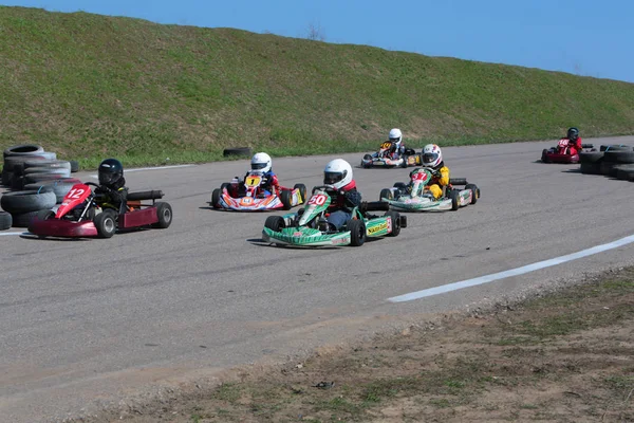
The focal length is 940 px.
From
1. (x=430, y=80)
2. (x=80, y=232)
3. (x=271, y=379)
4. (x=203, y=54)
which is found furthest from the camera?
(x=430, y=80)

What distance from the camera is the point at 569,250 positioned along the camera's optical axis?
1087cm

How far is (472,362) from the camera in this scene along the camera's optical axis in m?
6.04

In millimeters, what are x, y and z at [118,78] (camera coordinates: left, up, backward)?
(8106, 5425, -38594)

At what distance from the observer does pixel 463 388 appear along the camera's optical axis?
543cm

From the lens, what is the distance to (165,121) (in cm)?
3562

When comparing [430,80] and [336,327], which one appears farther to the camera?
[430,80]

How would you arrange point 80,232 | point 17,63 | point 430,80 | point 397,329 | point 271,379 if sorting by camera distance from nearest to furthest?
point 271,379 < point 397,329 < point 80,232 < point 17,63 < point 430,80

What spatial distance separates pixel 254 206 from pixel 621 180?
9082 mm

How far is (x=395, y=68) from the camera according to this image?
58.3 meters

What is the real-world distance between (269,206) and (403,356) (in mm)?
8526

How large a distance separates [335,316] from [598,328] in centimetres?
198

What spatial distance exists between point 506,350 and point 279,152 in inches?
968

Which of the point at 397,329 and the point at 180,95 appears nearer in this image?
the point at 397,329

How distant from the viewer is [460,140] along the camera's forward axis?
40.1 metres

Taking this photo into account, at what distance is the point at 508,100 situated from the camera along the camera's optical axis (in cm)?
5909

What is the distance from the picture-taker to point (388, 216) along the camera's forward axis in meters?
11.9

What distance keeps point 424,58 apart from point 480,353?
57.3 m

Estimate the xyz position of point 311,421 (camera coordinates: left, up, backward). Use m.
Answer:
(0.03, -1.09, -4.90)

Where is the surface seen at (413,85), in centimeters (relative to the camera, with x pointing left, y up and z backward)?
(-575, 750, -5606)

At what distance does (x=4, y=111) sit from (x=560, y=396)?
2928cm

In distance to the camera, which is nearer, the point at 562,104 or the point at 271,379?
the point at 271,379

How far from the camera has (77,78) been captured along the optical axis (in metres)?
36.8
